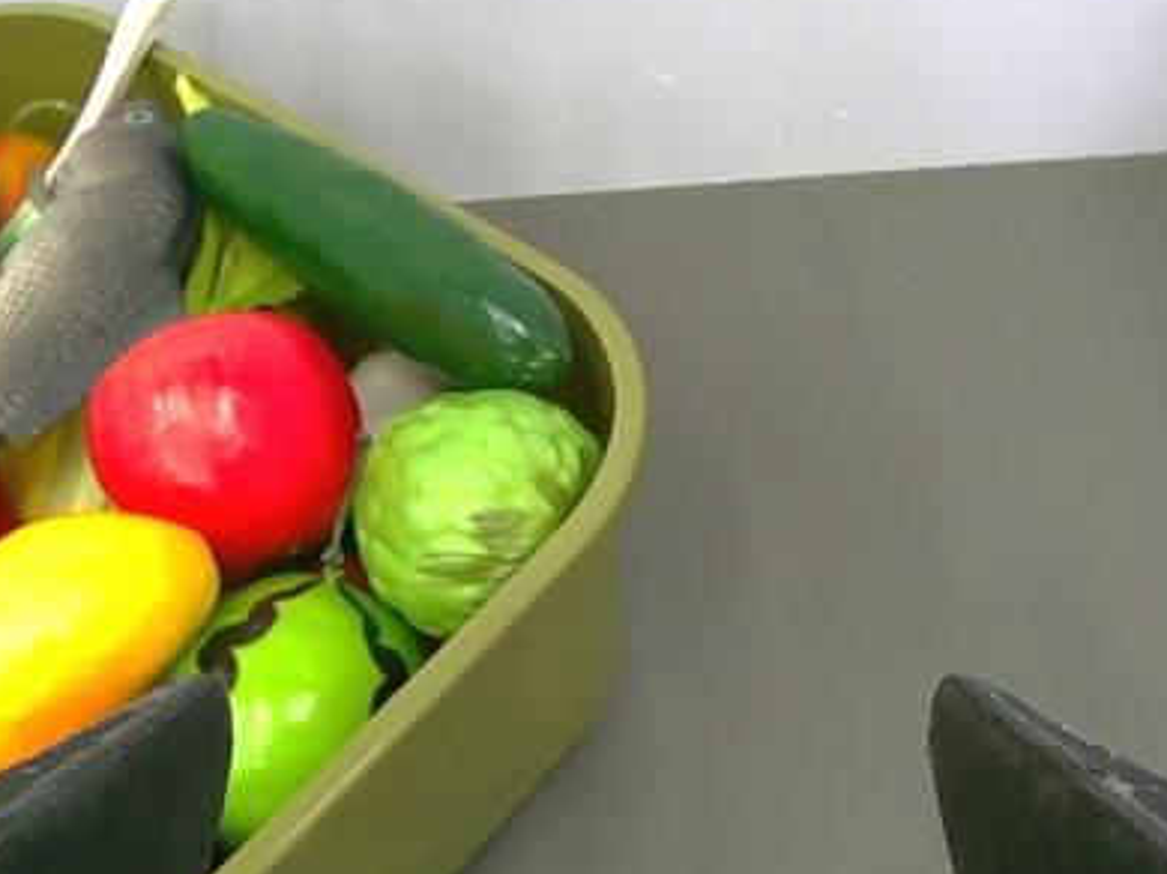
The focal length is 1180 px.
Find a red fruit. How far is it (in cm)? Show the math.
Pixel: (225, 423)
Edges: (106, 490), (351, 394)
Size in the image = sqrt((351 - 106)**2 + (490 - 394)**2) = 263 px
Real size ~ 7.2 cm
Distance from the camera = focal length * real size / size in the image = 1180 * 7.2 / 263 = 32.3 cm
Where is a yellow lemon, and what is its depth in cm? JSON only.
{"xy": [58, 621], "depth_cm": 28.0}
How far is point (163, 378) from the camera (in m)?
0.32
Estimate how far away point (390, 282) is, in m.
0.35
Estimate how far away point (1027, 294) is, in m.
0.57
